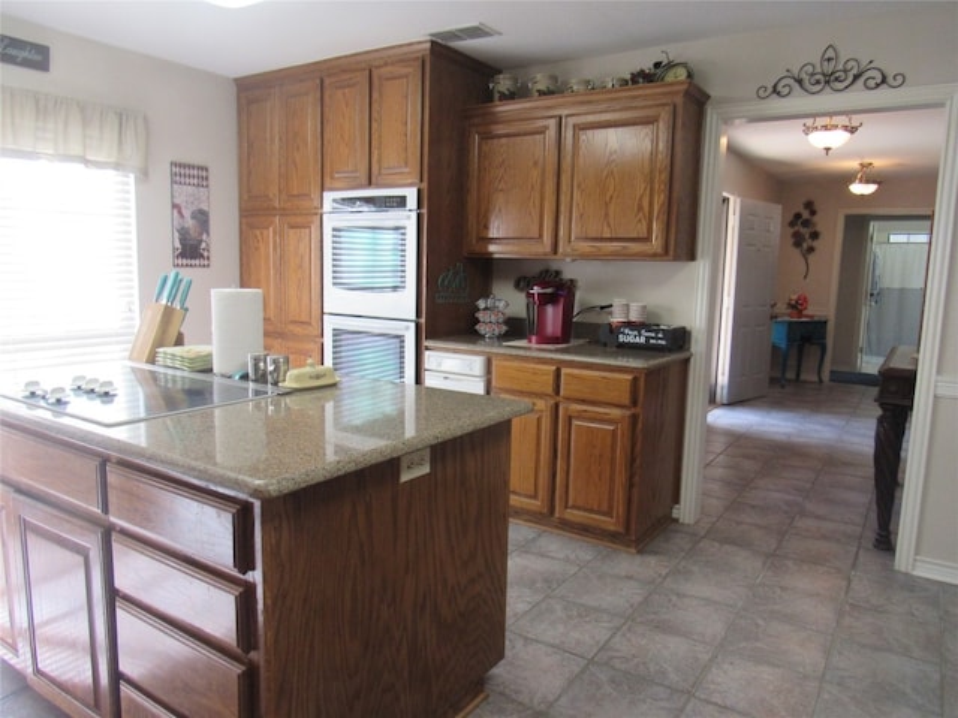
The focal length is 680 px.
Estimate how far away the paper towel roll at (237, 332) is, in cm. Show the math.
Edges: (234, 288), (234, 375)
True span ≈ 28.8 cm
Apparent span = 375 - 288 = 87 px
Distance = focal length × true span / apparent span = 680 × 28.8 / 87 = 225.1 cm
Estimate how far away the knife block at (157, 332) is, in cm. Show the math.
Edges: (168, 305), (146, 363)
True span ≈ 23.1 cm
Apparent span = √((168 - 146)² + (363 - 305)²) = 62 px
Distance = focal length × true span / apparent span = 680 × 23.1 / 62 = 253.4 cm
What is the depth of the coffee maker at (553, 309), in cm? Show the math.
Edges: (564, 281), (564, 344)
True span ≈ 32.0 cm
Apparent span = 344 - 281 = 63 px
Distance = focal length × true span / apparent span = 680 × 32.0 / 63 = 345.4 cm
